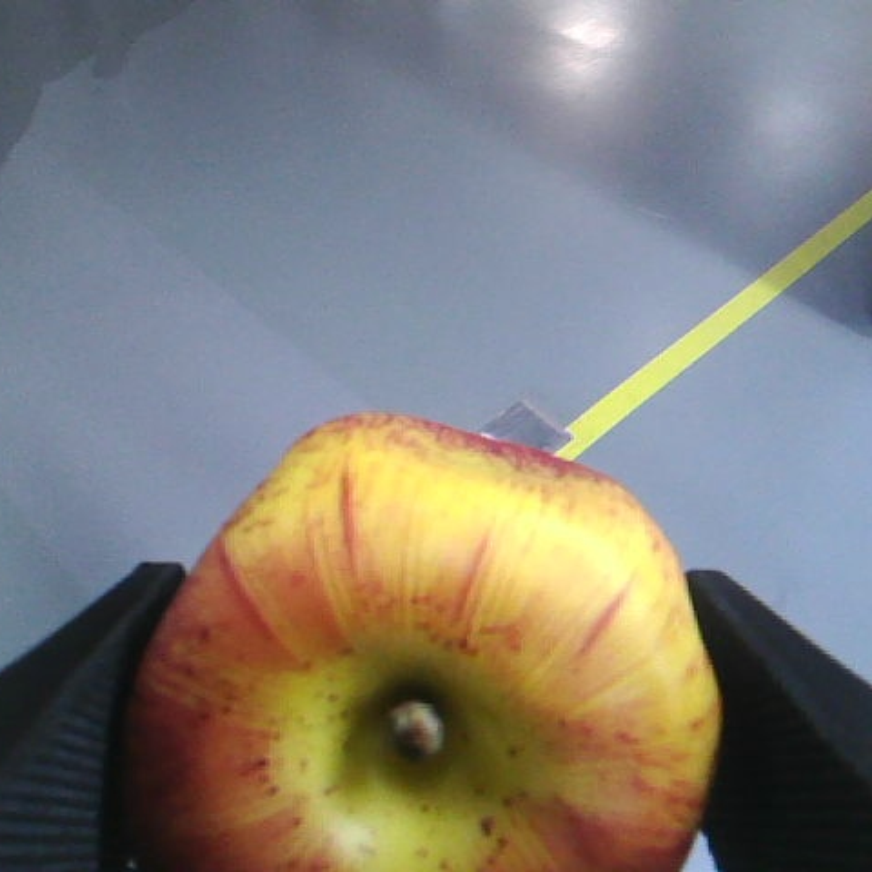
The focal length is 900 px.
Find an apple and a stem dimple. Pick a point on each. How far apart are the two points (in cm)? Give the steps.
Apple: at (427, 662), depth ≈ 9.8 cm
Stem dimple: at (415, 722), depth ≈ 10.2 cm
Offset in the image plane ≈ 0.8 cm
Depth offset = 10.2 - 9.8 = 0.4 cm
Total distance = sqrt(offset in the image plane^2 + depth offset^2) = sqrt(0.8^2 + 0.4^2) = 0.9 cm
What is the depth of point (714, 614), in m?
0.112
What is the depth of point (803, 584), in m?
1.319
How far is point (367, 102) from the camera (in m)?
2.257
